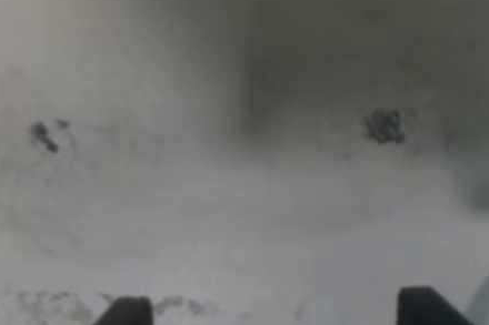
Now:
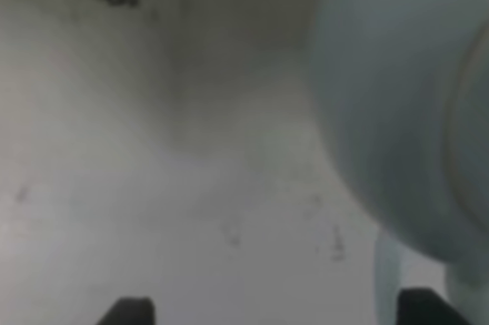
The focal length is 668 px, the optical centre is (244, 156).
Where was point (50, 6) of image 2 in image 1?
[325, 147]
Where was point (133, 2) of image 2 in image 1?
[399, 139]
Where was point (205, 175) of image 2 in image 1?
[470, 298]
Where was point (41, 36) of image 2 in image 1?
[317, 173]
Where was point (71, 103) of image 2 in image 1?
[342, 231]
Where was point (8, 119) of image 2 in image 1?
[287, 247]
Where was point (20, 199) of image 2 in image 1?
[296, 318]
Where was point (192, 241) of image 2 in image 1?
out of view
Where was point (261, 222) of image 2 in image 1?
out of view
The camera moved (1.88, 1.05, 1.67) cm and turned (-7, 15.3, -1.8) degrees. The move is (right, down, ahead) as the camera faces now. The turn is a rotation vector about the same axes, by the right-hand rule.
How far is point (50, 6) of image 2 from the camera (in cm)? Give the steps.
Match in image 1: (325, 147)
Lens distortion: small
Without the rotation = (325, 147) rotated by (7, -15.3, 1.8) degrees = (147, 64)
Shift in x = 147 - 50 = 97 px
Pixels from centre = 147 - 244 = -97 px
Depth = (focal length × move right - pixels from centre × move ahead) / shift = (668 × 1.88 - (-97) × 1.67) / 97 = (1255.84 - (-161.99)) / 97 = 1417.83 / 97 = 14.6 cm
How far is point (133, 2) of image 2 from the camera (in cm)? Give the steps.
Match in image 1: (399, 139)
Lens distortion: small
Without the rotation = (399, 139) rotated by (7, -15.3, 1.8) degrees = (220, 60)
Shift in x = 220 - 133 = 87 px
Pixels from centre = 220 - 244 = -24 px
Depth = (focal length × move right - pixels from centre × move ahead) / shift = (668 × 1.88 - (-24) × 1.67) / 87 = (1255.84 - (-40.08)) / 87 = 1295.92 / 87 = 14.9 cm
